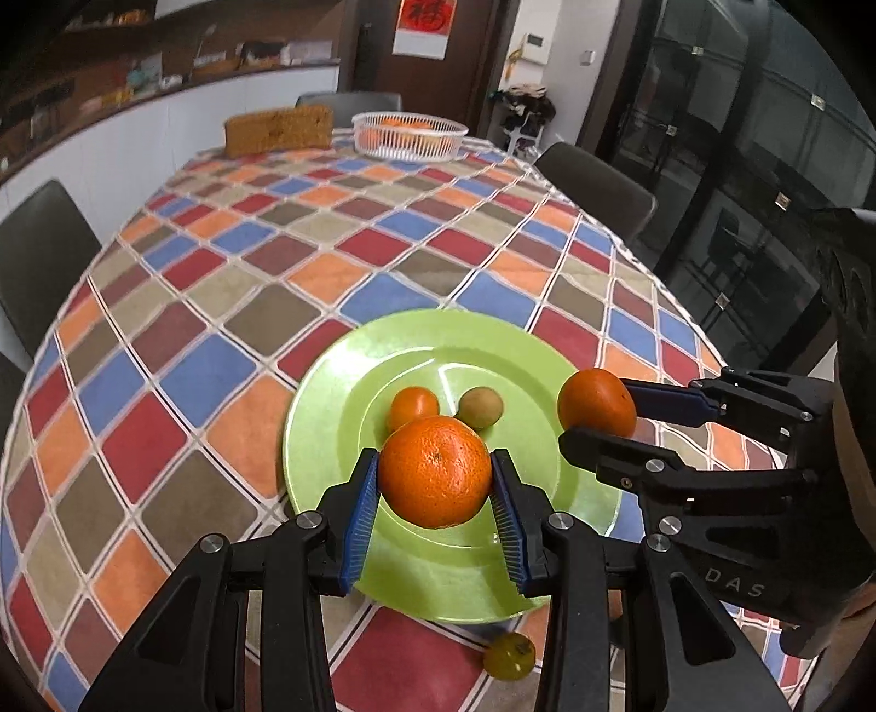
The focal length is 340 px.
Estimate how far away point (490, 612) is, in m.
0.135
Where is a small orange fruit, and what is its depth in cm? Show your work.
Position in the image: (415, 401)
Edge pixels: (387, 414), (435, 396)
Size in pixels = √((435 - 387)² + (414 - 396)²) = 51 px
Real size ≈ 3.1 cm
Distance from the camera = focal length × real size / size in pixels = 340 × 3.1 / 51 = 20.7 cm
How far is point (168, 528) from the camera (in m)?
0.140
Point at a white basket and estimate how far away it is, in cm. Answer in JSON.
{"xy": [436, 144], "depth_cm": 58.8}
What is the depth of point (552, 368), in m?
0.250
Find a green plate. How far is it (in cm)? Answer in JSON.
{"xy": [445, 574], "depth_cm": 15.0}
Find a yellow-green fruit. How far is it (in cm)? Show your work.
Position in the image: (482, 406)
Edge pixels: (462, 395), (498, 419)
Size in pixels = √((498 - 462)² + (419 - 395)²) = 43 px
Real size ≈ 2.8 cm
Distance from the camera = focal length × real size / size in pixels = 340 × 2.8 / 43 = 22.1 cm
